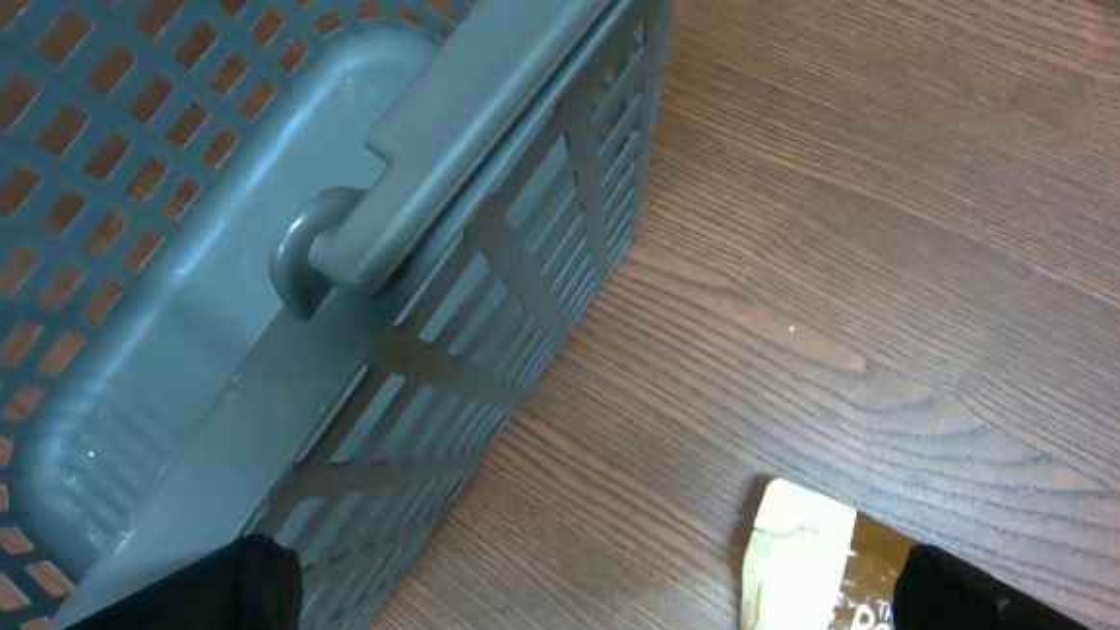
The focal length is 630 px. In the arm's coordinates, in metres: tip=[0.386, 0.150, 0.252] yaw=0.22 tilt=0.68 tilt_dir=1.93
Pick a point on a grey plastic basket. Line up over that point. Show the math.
Grey plastic basket: at (185, 365)
Spot straight below the gripper: (638, 513)
Gap right in the picture: about -0.272 m
Gap up in the picture: about 0.083 m
Picture right, in the arm's axes = (cos(yaw), sin(yaw)) = (cos(0.22), sin(0.22)) = (0.976, 0.218)
Picture up, in the arm's axes = (-sin(yaw), cos(yaw)) = (-0.218, 0.976)
Move = gap right * picture right + gap up * picture up = -0.272 * (0.976, 0.218) + 0.083 * (-0.218, 0.976) = (-0.284, 0.022) m
Goal = tip + move = (0.386, 0.150) + (-0.284, 0.022) = (0.102, 0.172) m
Distance to move = sqrt((-0.284)^2 + 0.022^2) = 0.285 m
Lined up to begin with (within 0.02 m)? 0.285 >= 0.02, so no
